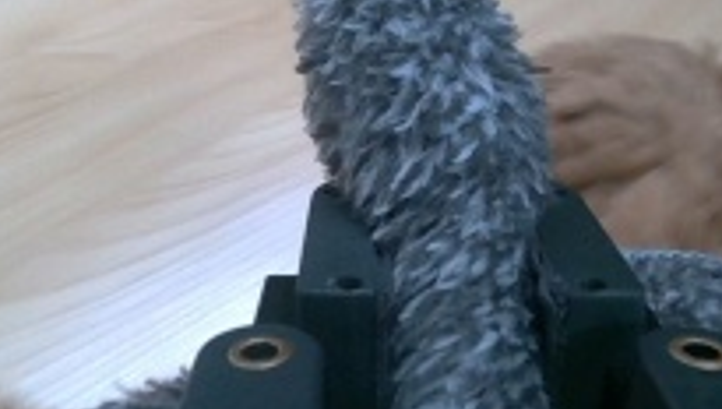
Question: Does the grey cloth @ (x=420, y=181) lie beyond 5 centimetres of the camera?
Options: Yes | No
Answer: Yes

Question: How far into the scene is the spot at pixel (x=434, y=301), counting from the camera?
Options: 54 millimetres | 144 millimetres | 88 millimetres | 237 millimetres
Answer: 88 millimetres

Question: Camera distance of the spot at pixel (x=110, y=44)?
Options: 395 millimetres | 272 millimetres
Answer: 272 millimetres

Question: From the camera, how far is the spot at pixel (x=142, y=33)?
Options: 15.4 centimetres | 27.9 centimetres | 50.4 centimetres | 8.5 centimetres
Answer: 27.9 centimetres

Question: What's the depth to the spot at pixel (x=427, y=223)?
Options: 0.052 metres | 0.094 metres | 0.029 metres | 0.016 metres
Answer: 0.094 metres

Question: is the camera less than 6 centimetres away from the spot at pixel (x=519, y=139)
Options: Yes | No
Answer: No

